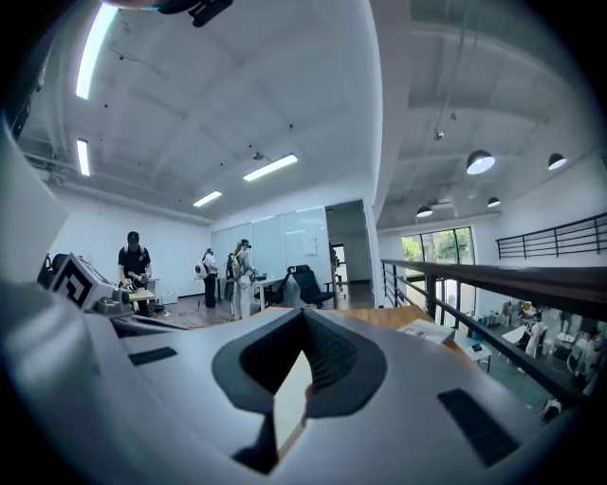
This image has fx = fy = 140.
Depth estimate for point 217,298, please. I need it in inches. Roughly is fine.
152 in

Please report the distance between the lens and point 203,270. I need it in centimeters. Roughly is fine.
296 cm

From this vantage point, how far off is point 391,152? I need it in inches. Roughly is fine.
49 in

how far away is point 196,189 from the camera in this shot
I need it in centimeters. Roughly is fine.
401 cm

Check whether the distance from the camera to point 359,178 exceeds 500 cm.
No

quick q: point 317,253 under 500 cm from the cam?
Yes

